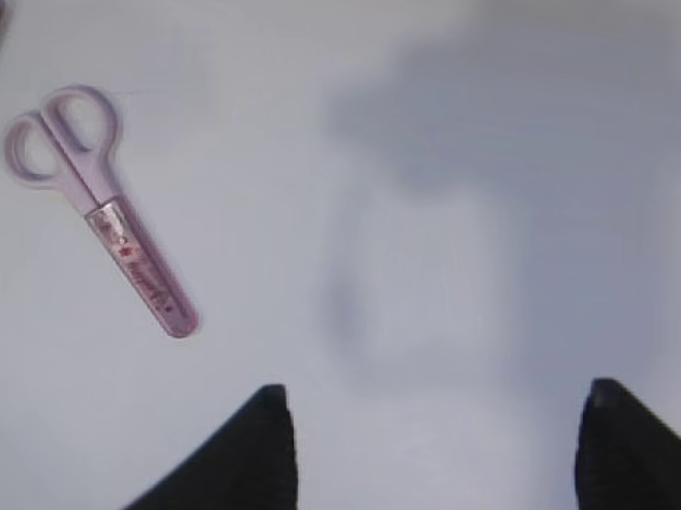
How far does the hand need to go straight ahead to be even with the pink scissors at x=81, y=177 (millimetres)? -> Roughly 212 millimetres ahead of the tips.
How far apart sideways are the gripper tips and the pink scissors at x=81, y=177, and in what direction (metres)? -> I'd say 0.154 metres left.
